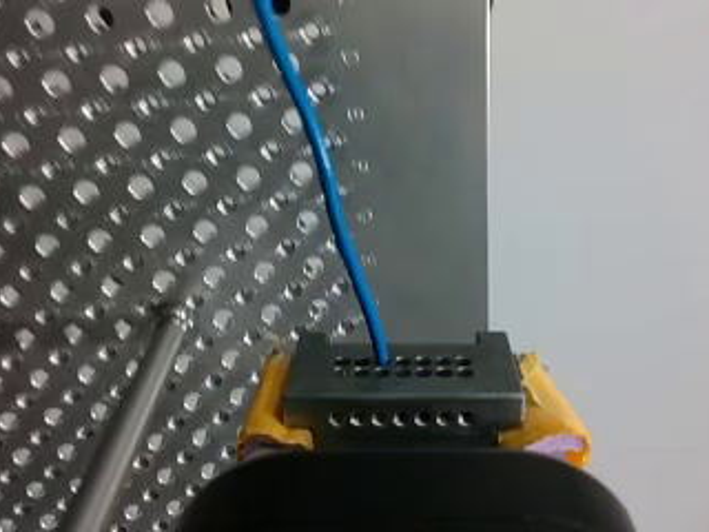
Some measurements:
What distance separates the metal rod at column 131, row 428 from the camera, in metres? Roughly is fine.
0.21 m.
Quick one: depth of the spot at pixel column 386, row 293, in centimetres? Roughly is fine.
That's 28 cm.
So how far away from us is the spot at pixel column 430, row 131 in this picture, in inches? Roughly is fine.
The camera is 10 in from the spot at pixel column 430, row 131.
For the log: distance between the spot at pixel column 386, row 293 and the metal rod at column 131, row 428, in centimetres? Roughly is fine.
Just about 11 cm.
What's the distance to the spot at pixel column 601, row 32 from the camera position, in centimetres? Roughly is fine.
Its depth is about 28 cm.
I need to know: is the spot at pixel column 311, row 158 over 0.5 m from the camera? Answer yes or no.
no
